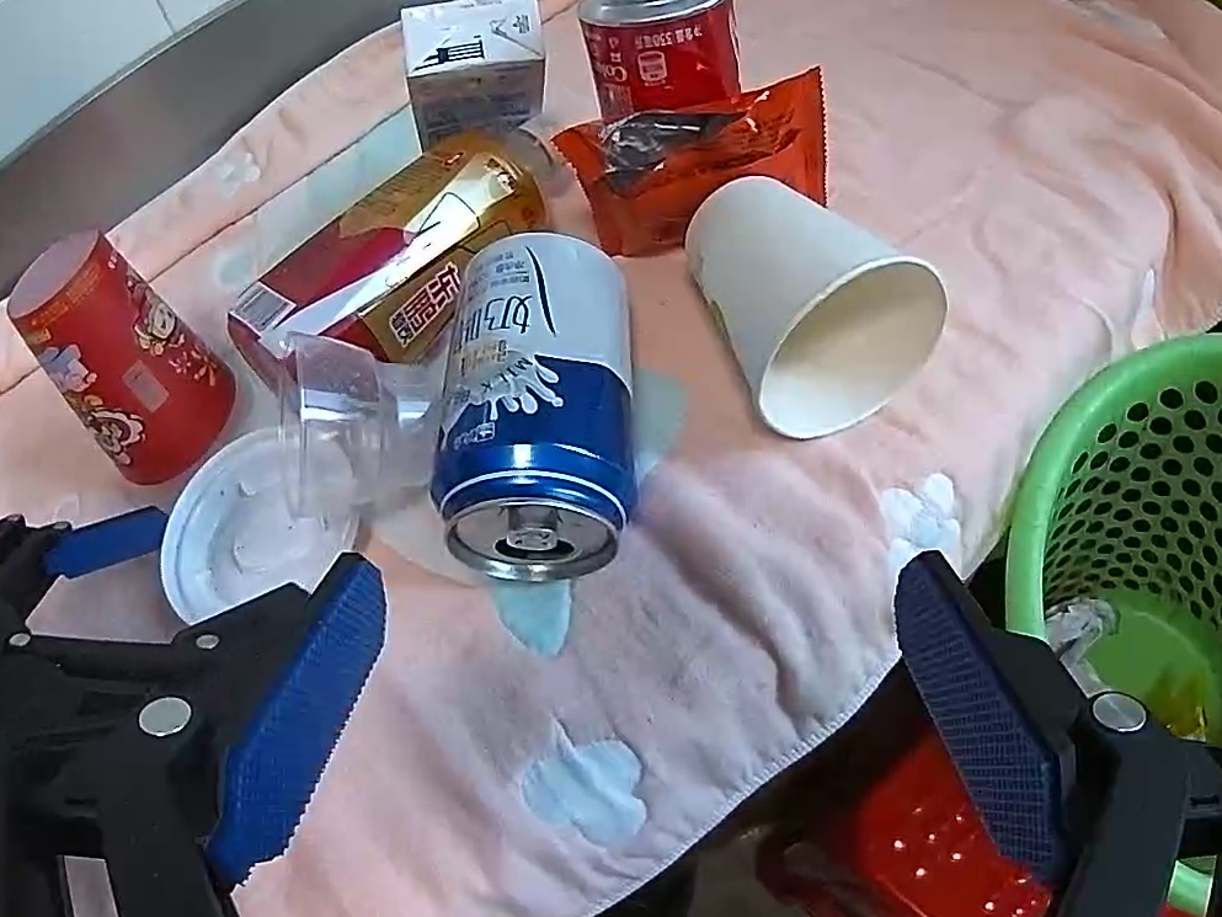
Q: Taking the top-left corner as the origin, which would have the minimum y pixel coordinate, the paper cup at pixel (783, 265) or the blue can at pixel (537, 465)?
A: The paper cup
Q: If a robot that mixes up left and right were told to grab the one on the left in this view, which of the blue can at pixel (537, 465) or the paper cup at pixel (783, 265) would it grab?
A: The paper cup
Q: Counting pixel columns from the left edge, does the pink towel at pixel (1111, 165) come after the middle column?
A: Yes
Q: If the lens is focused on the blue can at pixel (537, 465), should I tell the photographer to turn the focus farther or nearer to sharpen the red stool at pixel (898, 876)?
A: Farther
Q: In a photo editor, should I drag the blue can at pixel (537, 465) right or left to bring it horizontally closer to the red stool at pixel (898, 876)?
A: Right
